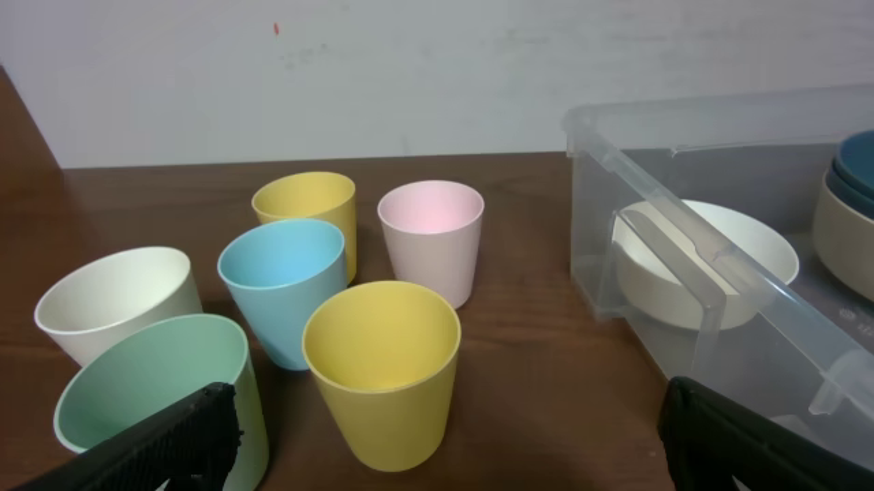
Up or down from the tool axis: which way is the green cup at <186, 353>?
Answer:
To aim directly at the green cup at <186, 353>, the end effector must shift, in its own frame, down.
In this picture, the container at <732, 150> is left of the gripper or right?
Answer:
Easy: right.
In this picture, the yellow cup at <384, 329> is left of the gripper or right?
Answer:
Easy: left.
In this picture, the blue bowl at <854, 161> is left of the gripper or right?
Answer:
Easy: right.
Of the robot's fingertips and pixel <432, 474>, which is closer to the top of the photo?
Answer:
The robot's fingertips are closer to the top edge than pixel <432, 474>.
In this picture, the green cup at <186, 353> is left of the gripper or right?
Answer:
Easy: left.
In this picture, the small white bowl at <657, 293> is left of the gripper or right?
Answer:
Easy: right.
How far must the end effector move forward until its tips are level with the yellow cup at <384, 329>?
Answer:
Around 0.135 meters to go.
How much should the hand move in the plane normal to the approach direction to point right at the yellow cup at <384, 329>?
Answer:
The in-plane displacement from the gripper axis to the yellow cup at <384, 329> amounts to 0.031 meters to the left and 0.081 meters down.
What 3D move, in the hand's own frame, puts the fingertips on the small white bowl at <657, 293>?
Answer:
Move the gripper 0.130 meters to the right, 0.069 meters down and 0.153 meters forward.
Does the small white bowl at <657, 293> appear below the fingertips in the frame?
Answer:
No.
